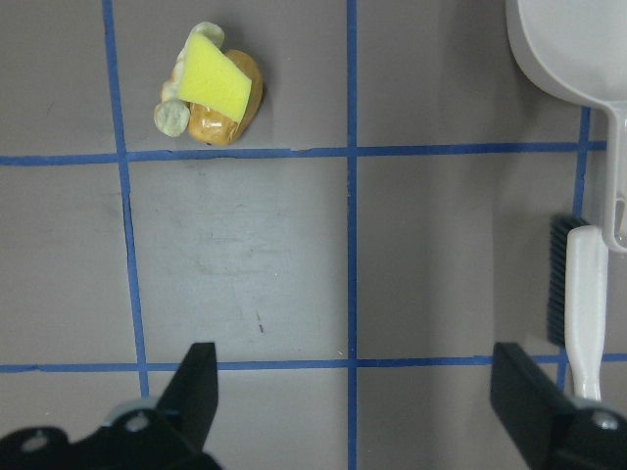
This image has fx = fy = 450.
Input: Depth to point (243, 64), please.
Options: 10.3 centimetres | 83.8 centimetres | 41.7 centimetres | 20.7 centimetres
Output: 41.7 centimetres
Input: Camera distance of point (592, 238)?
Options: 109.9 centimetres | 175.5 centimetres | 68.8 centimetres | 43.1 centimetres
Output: 43.1 centimetres
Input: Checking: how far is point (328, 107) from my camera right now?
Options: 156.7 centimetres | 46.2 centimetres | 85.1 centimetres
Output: 46.2 centimetres
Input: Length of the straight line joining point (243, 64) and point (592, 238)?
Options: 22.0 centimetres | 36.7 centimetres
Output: 36.7 centimetres
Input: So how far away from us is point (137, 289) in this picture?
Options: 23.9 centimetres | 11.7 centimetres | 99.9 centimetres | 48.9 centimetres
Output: 48.9 centimetres
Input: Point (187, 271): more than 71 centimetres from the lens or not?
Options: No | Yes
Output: No
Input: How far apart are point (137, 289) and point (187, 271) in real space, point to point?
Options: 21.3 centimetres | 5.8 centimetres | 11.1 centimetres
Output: 5.8 centimetres
